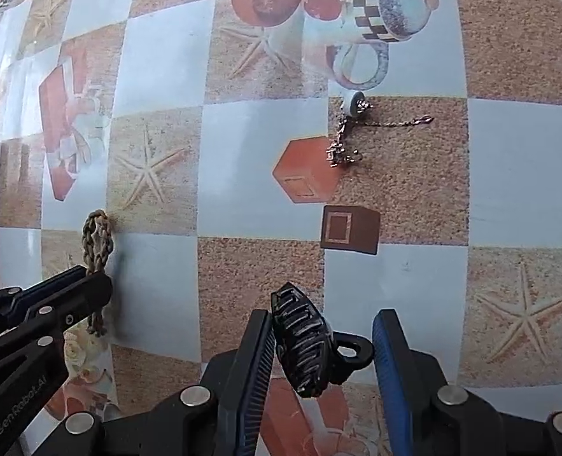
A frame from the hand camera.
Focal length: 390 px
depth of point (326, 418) 18.0cm
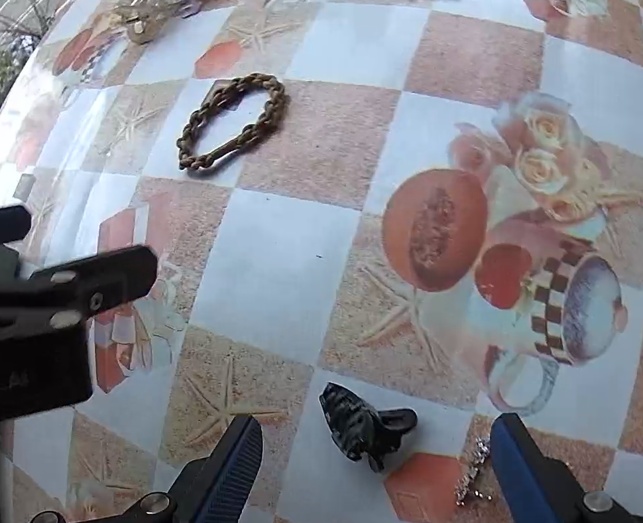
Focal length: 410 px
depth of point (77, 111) 25.5cm
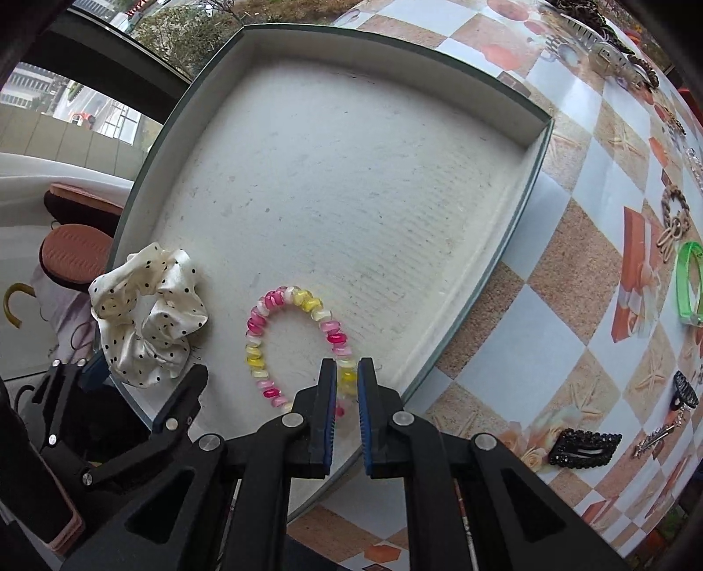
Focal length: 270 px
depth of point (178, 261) 14.2cm
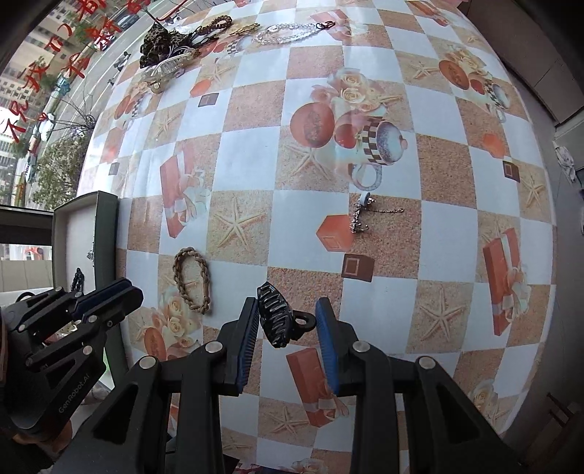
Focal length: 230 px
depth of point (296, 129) 19.3cm
